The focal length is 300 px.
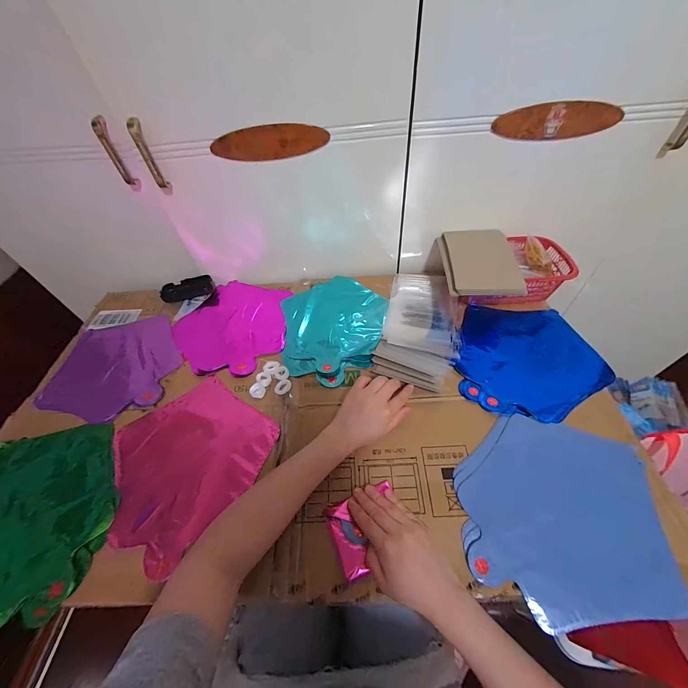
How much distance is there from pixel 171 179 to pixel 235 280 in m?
0.23

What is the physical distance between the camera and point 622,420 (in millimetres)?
461

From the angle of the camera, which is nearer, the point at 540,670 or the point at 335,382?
the point at 540,670

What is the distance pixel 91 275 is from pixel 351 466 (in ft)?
3.26

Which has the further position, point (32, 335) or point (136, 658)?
point (32, 335)

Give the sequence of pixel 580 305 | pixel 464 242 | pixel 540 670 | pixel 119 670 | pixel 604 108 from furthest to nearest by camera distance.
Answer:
pixel 580 305 > pixel 464 242 > pixel 604 108 > pixel 540 670 > pixel 119 670

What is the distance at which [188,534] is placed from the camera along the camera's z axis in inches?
15.45

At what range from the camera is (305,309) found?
64.1 cm

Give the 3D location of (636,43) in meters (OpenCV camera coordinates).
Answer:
(0.551, -0.566, 0.570)

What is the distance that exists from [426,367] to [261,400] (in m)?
0.28

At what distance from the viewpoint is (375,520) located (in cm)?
37.4

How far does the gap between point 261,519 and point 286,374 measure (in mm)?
238

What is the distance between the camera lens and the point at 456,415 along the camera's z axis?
0.47 m

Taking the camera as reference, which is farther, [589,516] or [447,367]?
[447,367]

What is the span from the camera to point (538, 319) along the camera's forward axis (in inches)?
23.47

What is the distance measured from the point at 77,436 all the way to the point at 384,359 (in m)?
0.51

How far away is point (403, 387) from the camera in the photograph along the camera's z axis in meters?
0.47

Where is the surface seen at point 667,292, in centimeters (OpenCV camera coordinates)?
(109.3, -17.5, 102.3)

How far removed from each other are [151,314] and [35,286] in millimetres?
561

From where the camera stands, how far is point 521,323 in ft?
1.95

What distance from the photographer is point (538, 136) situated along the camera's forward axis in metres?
0.49

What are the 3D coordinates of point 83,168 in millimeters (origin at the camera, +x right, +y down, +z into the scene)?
(-699, -473, 814)

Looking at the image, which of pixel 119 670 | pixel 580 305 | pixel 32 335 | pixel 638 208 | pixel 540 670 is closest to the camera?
pixel 119 670
